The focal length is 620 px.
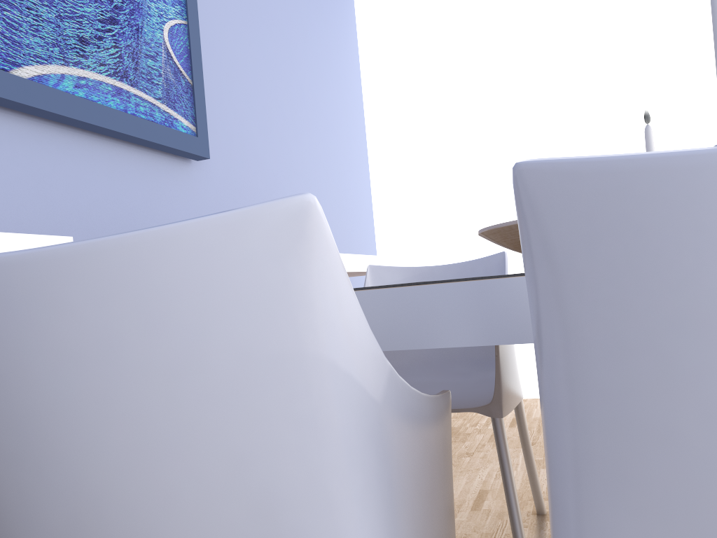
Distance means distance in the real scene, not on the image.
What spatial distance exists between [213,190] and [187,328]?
1.84m

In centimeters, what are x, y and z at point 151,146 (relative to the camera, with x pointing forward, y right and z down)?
(184, -61, -36)

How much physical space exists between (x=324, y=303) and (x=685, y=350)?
0.23 metres

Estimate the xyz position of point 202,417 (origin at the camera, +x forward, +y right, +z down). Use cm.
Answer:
(45, -11, 11)

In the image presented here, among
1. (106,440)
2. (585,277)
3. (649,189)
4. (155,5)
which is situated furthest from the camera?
(155,5)

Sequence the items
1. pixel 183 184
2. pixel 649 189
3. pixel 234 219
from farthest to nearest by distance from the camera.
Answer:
pixel 183 184 → pixel 234 219 → pixel 649 189

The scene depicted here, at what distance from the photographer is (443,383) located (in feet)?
5.95

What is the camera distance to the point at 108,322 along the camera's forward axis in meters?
0.44

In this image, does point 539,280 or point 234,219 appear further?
point 234,219

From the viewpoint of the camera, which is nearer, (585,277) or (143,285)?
(585,277)

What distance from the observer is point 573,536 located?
415mm

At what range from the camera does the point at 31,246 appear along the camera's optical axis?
2.92 ft

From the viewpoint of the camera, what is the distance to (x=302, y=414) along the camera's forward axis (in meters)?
0.45

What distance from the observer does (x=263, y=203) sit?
0.43 metres

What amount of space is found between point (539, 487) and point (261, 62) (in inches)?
77.5

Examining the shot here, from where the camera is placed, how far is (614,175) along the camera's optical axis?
0.35 metres

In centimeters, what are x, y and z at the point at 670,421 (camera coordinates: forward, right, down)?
(35, 18, 9)

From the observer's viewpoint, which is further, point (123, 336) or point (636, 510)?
point (123, 336)

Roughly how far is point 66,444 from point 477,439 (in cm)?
251

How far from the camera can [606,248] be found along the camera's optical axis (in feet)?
1.17

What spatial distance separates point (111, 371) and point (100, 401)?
25 mm

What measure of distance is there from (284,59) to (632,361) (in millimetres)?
2753

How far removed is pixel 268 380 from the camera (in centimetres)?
45
